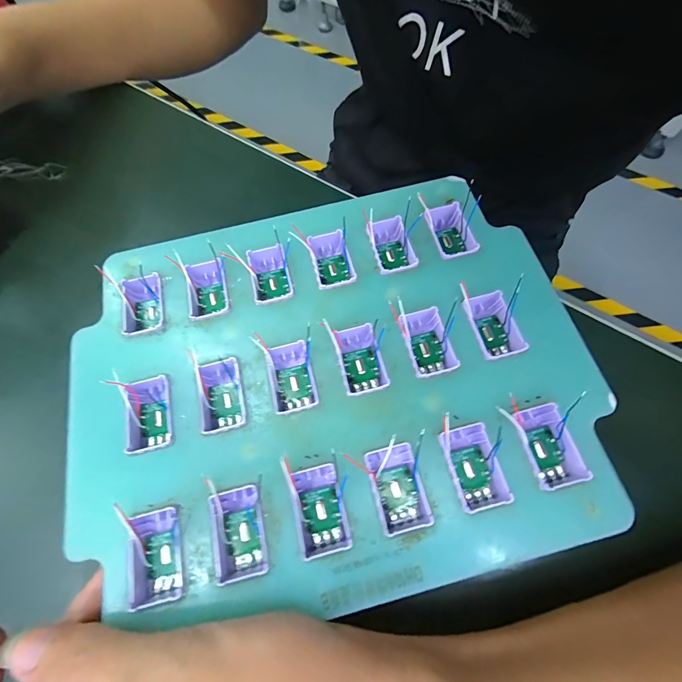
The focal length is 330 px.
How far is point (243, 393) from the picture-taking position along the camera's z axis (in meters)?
0.146

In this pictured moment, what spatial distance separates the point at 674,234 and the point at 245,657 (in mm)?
2144

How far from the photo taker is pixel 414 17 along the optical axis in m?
0.218

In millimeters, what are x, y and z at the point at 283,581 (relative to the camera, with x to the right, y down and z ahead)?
(-21, 89, 121)

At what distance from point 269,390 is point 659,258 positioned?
2069 mm

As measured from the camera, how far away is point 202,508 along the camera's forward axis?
0.427 ft

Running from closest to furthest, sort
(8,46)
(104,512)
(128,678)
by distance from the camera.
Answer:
(128,678) → (104,512) → (8,46)

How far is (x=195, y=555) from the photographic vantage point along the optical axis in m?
0.125

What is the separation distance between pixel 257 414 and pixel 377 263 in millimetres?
93

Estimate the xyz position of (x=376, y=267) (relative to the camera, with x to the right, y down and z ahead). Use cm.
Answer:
(1.8, -3.7, 16.6)

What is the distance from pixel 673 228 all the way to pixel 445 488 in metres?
2.079

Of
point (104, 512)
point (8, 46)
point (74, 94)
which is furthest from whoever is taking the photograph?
point (74, 94)

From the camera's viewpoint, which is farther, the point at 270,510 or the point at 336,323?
the point at 336,323

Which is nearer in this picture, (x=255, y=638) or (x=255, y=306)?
(x=255, y=638)

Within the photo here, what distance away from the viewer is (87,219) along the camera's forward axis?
235 mm

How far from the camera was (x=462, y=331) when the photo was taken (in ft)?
0.498

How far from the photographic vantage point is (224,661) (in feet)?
0.319

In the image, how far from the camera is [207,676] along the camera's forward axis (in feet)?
0.310

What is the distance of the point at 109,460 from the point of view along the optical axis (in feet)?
0.451

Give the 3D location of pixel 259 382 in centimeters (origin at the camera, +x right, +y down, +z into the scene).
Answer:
(-3.7, 1.9, 14.7)

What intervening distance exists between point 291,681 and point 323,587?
28mm

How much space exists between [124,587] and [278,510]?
61 mm

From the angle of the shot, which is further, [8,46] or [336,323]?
[8,46]
